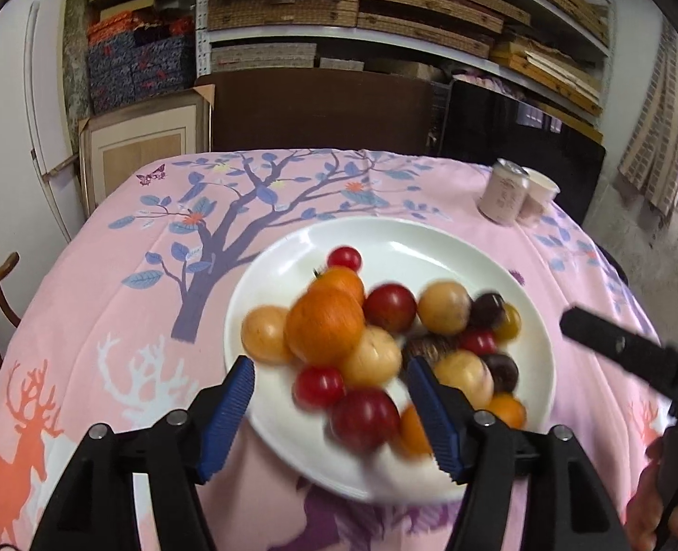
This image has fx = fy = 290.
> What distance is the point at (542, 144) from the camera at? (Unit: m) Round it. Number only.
0.93
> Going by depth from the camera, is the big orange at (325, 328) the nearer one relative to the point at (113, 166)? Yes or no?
Yes.
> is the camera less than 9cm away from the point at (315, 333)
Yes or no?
No.
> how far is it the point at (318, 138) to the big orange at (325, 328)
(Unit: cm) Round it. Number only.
100
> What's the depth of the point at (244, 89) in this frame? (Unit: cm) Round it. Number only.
85
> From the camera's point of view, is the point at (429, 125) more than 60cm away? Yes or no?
Yes.
